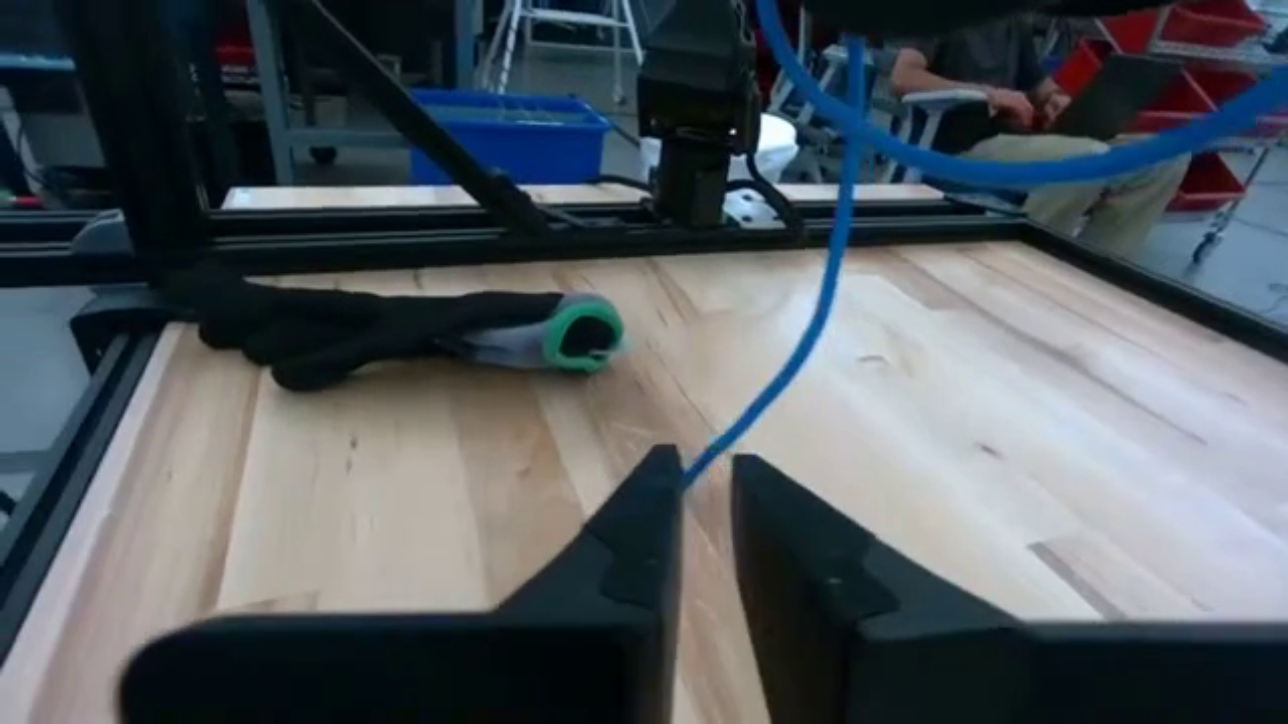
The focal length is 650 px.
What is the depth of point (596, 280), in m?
0.464
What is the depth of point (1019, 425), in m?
0.361
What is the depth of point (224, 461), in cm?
27.2
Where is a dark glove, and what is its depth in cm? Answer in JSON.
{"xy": [314, 332], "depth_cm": 33.1}
